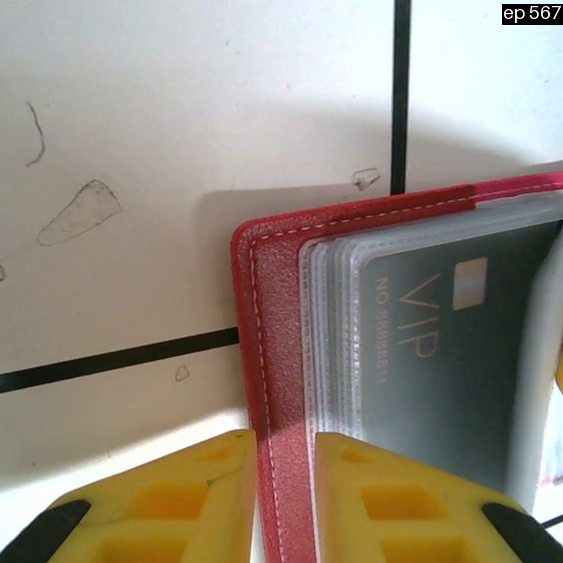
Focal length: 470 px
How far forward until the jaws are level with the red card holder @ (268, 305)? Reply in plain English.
Moving straight along its axis, the tool tip reaches the level of the red card holder @ (268, 305) after 14 mm.
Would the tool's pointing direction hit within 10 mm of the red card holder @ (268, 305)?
No
